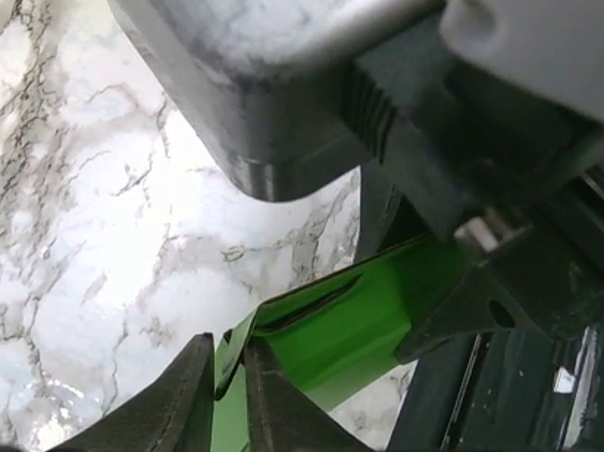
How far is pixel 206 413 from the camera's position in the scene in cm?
12.8

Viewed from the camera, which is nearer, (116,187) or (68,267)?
(68,267)

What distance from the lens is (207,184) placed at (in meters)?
0.335

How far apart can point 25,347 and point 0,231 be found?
0.212 feet

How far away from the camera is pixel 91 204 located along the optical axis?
314mm

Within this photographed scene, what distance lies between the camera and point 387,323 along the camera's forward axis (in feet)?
0.560

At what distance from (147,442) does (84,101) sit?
29.4cm

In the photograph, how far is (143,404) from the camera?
0.092 meters

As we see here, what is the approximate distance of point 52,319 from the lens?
0.948 ft

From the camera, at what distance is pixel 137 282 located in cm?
30.7

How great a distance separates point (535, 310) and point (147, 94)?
0.976 ft

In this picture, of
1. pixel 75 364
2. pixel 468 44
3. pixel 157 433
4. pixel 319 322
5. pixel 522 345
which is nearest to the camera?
pixel 468 44

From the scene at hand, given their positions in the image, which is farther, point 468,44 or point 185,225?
point 185,225

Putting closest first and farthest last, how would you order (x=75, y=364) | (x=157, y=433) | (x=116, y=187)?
(x=157, y=433), (x=75, y=364), (x=116, y=187)

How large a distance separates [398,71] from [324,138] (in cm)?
1.6

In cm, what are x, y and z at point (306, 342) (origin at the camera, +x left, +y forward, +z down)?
(-0.1, 16.0, 3.3)

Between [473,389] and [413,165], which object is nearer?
[413,165]

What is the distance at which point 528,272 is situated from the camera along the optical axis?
9.0cm

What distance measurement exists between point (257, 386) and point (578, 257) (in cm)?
5.6

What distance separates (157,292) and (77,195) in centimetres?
7.1

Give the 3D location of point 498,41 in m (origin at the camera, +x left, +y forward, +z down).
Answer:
(-0.012, 0.037, -0.011)

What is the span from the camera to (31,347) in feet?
0.925

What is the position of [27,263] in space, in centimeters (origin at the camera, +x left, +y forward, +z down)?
(14.7, 29.5, 2.0)
